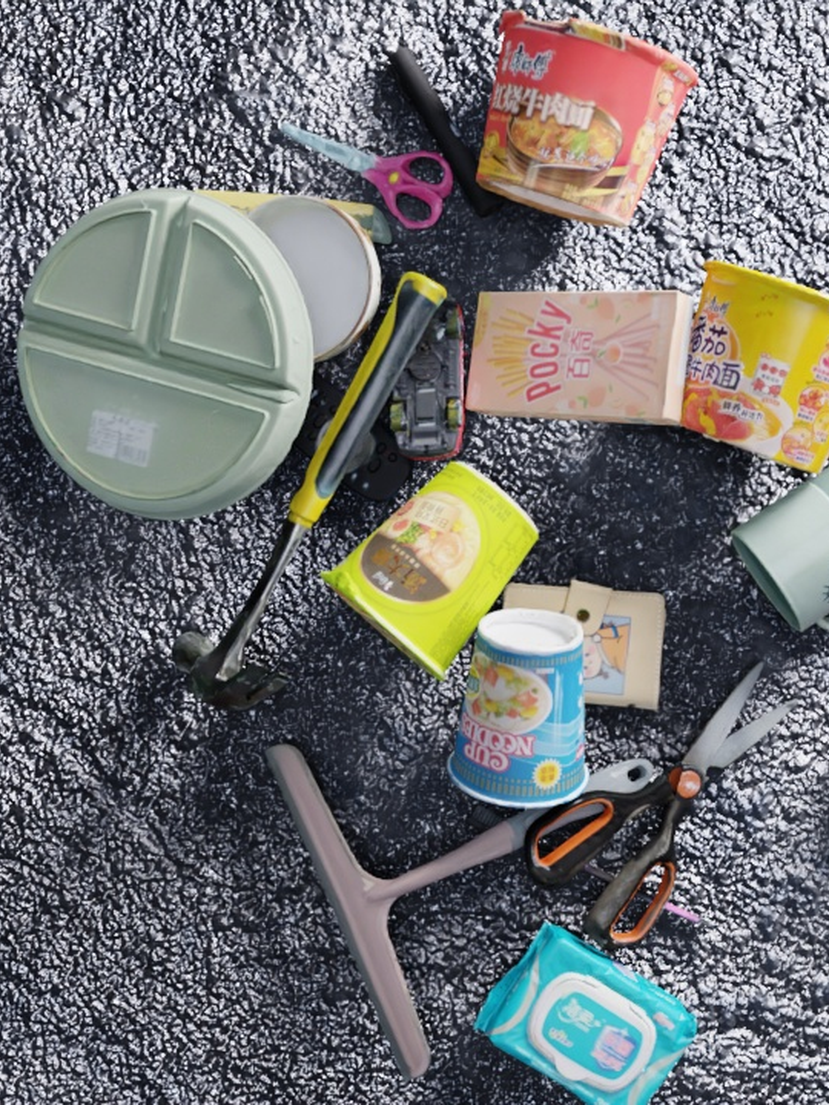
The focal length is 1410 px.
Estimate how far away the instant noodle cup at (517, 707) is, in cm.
94.6
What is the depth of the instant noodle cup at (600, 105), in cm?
94.4
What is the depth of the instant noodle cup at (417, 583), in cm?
96.4
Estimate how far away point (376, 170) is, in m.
0.99
